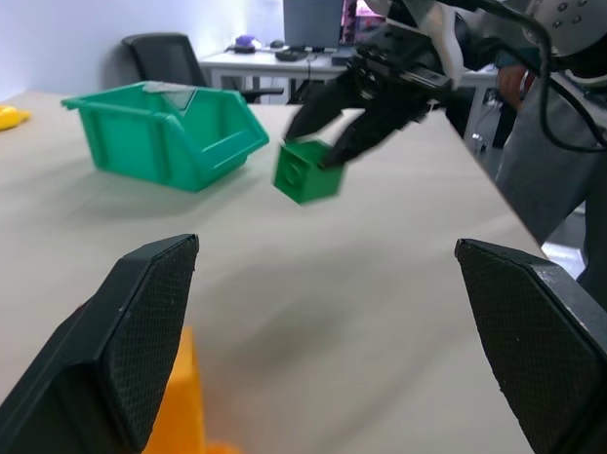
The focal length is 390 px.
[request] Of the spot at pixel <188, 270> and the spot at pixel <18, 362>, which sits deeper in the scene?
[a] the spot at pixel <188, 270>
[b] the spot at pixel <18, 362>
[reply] b
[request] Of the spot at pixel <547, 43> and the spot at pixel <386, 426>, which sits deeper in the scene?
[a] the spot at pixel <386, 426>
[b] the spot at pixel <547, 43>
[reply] b
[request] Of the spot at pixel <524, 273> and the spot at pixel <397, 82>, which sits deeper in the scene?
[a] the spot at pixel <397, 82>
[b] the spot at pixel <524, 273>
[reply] a
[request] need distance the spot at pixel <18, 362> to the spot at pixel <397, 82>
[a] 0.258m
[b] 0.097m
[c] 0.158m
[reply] a
